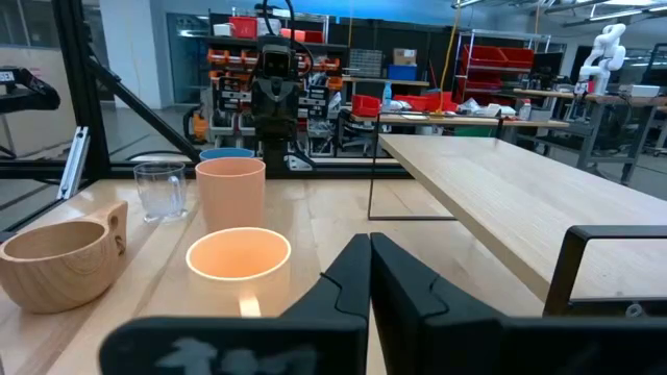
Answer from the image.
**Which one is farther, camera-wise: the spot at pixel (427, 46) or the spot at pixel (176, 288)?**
The spot at pixel (427, 46)

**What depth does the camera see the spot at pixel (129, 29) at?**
4422 mm

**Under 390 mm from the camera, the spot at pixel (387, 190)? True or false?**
False

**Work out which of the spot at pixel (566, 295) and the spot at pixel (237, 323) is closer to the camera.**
The spot at pixel (237, 323)

